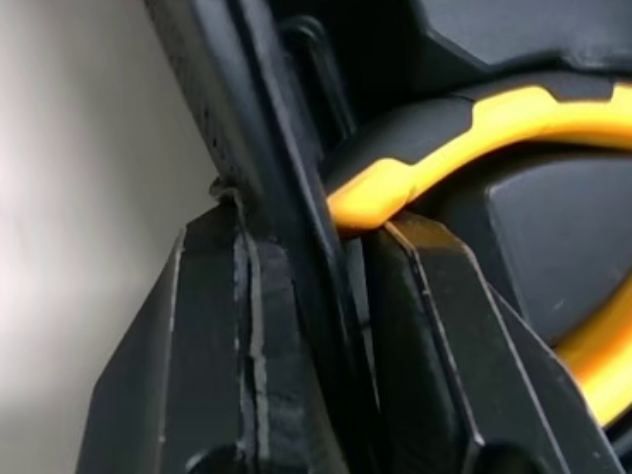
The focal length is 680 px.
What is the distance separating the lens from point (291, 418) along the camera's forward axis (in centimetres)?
6.2

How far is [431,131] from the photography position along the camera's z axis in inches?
3.45

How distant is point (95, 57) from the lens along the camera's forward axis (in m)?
0.102

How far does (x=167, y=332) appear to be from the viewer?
64mm

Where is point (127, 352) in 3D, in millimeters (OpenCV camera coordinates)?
(-18, 11, 64)

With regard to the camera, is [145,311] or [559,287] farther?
[559,287]

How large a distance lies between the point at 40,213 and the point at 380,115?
0.170 feet

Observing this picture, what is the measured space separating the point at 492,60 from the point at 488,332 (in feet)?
0.151

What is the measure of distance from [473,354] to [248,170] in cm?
3.2

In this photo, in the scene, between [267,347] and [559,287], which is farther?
[559,287]

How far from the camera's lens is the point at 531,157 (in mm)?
101

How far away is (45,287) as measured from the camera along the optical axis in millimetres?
97

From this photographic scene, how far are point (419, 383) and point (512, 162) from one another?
0.045 metres

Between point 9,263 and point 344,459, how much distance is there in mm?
54

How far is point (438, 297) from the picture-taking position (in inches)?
2.69

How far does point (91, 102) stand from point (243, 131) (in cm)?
4.0

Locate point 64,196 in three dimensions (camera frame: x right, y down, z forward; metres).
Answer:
(-0.038, -0.006, 0.099)

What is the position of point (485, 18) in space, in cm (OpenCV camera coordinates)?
(2.4, -3.2, 9.6)

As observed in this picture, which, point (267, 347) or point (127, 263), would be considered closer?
point (267, 347)

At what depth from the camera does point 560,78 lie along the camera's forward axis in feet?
0.327

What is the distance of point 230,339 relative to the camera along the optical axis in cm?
6.4
